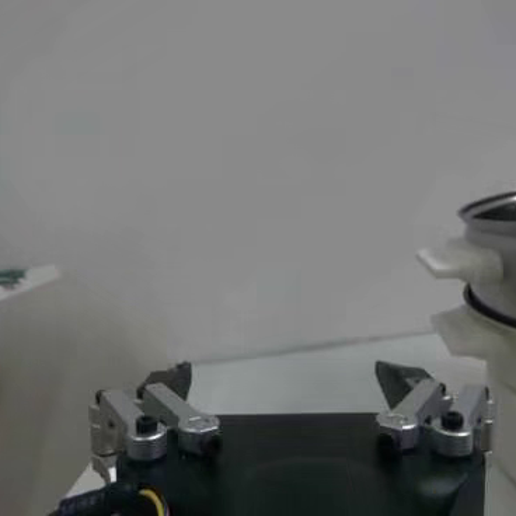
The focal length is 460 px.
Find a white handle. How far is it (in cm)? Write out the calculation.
Location: (460, 260)
Opposite edges: (418, 253), (503, 266)
Span in pixels = sqrt((503 - 418)^2 + (266 - 253)^2) = 86 px
Actual span ≈ 6.6 cm
Distance = focal length * actual span / span in pixels = 460 * 6.6 / 86 = 35.3 cm
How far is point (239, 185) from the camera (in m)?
0.707
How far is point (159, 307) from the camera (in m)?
0.752
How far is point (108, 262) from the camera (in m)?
0.746
